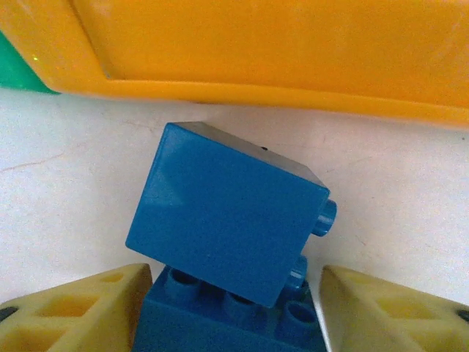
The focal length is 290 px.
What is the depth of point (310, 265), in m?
0.097
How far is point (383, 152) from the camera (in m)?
0.088
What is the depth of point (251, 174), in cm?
6.2
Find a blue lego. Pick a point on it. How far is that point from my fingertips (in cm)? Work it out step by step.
Where the fingertips would meet: pixel (237, 279), depth ~ 9.4 cm
Blue lego: pixel (229, 212), depth ~ 6.4 cm
Forward = object depth - fingertip depth = 6.4 - 9.4 = -3.0 cm
Right of the fingertips ~ -0.2 cm
Down from the fingertips ~ -2.6 cm
Distance = sqrt(forward**2 + right**2 + down**2) = sqrt((-3.0)**2 + (-0.2)**2 + (-2.6)**2) = 4.0 cm
